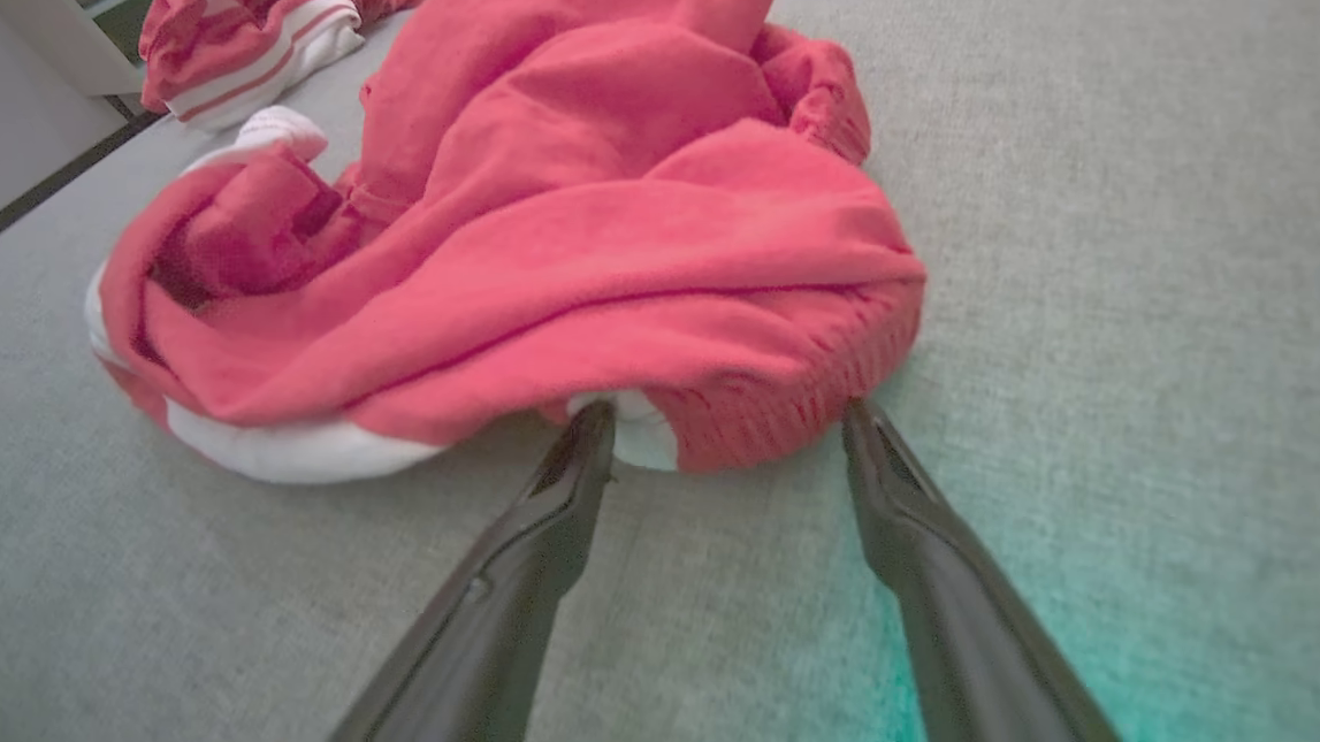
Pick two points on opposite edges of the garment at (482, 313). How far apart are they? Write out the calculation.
Actual size: about 16.1 cm
Endpoints: (253, 475), (847, 56)
Apparent size = sqrt((847 - 253)^2 + (475 - 56)^2) = 727 px
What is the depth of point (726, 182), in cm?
11.7
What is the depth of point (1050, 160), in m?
0.143
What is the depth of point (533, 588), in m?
0.073
